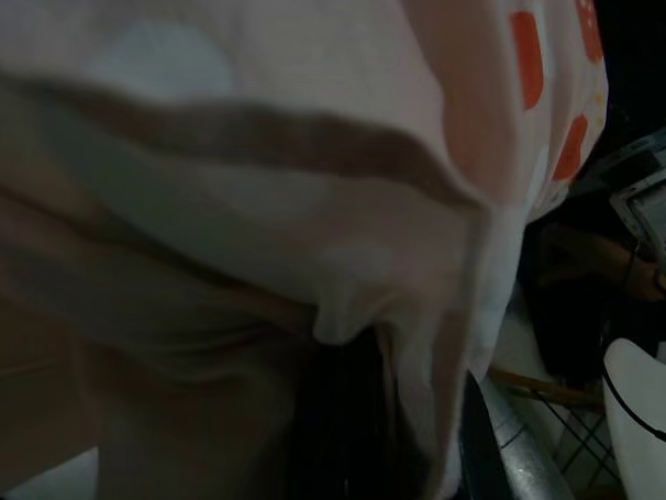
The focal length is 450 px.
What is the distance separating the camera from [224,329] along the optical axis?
87mm

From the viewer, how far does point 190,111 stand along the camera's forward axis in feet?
0.249

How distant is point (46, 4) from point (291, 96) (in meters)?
0.044

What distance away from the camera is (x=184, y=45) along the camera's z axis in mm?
77

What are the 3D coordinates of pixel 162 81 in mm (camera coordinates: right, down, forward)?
(-29, -28, 76)

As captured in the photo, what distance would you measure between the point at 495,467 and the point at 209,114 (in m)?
0.074

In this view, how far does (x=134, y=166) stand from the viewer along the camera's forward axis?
0.259 feet

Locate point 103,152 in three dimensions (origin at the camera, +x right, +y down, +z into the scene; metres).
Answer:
(-0.040, -0.017, 0.079)

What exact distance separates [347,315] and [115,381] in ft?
0.187

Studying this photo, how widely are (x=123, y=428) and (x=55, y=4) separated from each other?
82 millimetres

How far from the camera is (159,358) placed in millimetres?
93

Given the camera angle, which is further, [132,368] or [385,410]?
[132,368]

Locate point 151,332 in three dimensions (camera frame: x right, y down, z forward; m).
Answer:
(-0.035, 0.016, 0.088)

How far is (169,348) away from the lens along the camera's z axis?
91mm

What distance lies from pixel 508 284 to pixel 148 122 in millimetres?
76

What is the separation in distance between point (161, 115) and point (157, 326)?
39 millimetres

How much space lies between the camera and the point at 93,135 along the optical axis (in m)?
0.078

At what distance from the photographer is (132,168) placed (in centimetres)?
7.9

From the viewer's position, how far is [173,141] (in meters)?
0.077
